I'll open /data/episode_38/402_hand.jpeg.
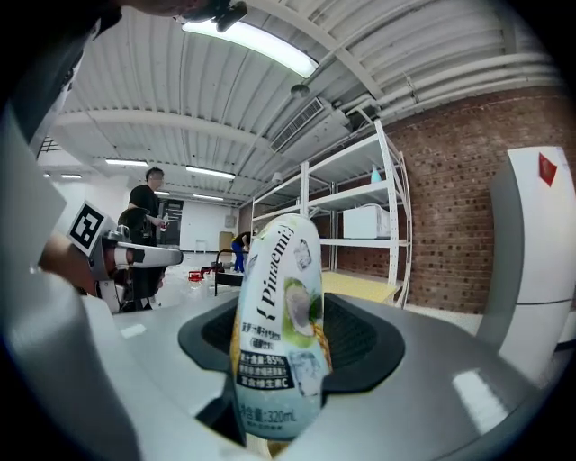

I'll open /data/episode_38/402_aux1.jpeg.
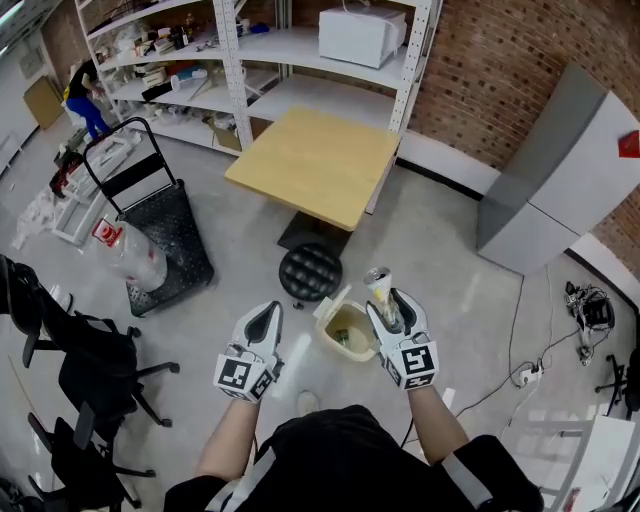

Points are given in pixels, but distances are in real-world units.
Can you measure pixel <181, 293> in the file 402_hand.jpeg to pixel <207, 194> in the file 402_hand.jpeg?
~493.0 cm
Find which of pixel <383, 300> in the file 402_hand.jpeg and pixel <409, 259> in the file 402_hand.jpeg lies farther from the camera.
pixel <409, 259> in the file 402_hand.jpeg
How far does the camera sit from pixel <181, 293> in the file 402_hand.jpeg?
~83.6 cm
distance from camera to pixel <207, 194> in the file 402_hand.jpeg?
~470.4 cm
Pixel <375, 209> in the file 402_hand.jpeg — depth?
~89.9 cm
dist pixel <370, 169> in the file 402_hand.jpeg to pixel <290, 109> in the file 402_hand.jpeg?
~139.3 cm
